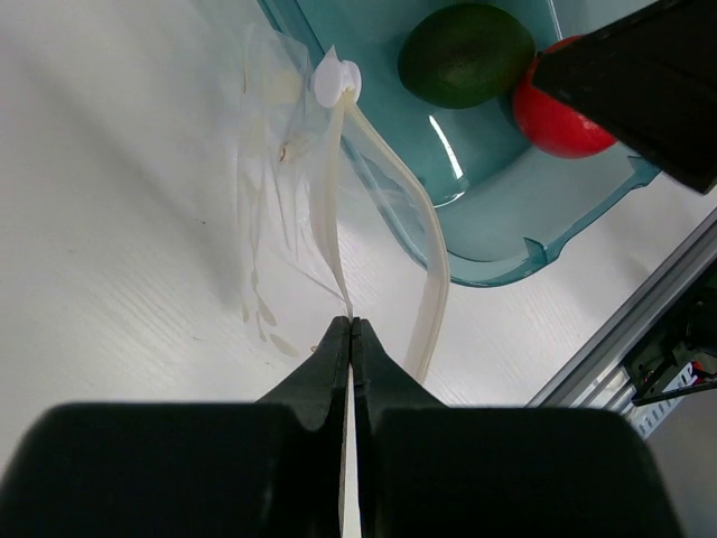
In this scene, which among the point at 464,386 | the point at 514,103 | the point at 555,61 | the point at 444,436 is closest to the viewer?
the point at 444,436

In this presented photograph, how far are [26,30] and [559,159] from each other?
340 mm

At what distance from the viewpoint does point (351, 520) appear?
0.085 metres

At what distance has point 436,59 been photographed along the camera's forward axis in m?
0.254

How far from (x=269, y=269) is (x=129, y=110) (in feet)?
0.405

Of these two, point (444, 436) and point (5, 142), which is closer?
point (444, 436)

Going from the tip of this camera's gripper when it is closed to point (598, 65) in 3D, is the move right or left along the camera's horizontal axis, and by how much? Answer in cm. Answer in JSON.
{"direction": "right", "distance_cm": 8.9}

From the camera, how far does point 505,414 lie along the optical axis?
3.3 cm

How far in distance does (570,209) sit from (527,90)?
8.4 centimetres

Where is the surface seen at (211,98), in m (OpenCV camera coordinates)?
(-0.088, -0.104, 0.257)

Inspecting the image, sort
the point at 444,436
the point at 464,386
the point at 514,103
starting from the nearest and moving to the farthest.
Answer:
the point at 444,436 → the point at 514,103 → the point at 464,386

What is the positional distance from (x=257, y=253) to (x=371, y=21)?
167mm

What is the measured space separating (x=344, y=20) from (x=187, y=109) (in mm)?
112

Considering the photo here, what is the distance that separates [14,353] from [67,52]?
171mm

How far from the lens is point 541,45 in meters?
0.327

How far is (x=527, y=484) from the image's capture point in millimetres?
30

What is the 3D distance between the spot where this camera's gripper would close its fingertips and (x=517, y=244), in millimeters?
164

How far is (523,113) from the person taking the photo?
11.58 inches

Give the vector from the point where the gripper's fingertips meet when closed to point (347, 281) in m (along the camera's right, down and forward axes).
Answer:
(-0.007, -0.013, 0.167)

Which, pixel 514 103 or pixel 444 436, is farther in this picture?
pixel 514 103

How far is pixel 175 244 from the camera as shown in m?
0.269

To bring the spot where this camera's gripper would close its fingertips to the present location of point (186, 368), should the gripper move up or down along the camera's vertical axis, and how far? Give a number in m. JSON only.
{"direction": "down", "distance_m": 0.044}

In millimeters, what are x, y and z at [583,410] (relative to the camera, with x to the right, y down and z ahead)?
(17, 11, 34)

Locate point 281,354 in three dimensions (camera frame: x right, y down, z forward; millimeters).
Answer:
(-56, 58, 312)

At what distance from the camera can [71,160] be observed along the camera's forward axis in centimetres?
23.9

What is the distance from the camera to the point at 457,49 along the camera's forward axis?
253 millimetres

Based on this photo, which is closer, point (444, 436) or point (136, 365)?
point (444, 436)
